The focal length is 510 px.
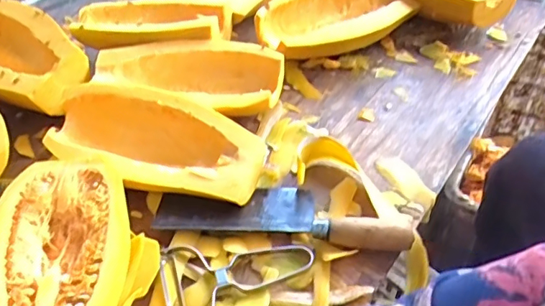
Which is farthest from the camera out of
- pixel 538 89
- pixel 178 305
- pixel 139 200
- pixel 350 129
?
pixel 538 89

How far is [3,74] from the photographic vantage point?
644 millimetres

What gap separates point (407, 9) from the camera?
0.788 m

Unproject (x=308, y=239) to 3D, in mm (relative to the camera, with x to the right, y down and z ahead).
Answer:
(37, 89, 527)

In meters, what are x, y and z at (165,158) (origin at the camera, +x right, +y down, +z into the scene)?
(-0.127, 0.006, 0.607)

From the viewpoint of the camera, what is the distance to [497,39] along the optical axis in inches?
31.61

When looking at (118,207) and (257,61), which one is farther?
(257,61)

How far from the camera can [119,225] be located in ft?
1.593

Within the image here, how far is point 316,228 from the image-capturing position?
0.522 m

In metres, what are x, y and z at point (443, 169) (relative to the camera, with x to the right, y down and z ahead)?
(0.204, 0.020, 0.609)

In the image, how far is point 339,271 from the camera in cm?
51.5

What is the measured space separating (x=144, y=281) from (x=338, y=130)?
30.7cm

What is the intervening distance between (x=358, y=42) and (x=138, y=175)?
39.8 centimetres

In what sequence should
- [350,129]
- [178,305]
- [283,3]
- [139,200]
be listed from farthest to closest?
1. [283,3]
2. [350,129]
3. [139,200]
4. [178,305]

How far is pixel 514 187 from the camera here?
452 mm

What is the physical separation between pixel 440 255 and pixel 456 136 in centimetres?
21.6

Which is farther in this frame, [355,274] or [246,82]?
[246,82]

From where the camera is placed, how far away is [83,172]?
52.9 centimetres

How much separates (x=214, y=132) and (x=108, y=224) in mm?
162

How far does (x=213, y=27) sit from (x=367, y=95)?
23.5cm

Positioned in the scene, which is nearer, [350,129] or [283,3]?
[350,129]

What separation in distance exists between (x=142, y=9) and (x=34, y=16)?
0.157 meters

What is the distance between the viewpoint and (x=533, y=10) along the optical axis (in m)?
0.854
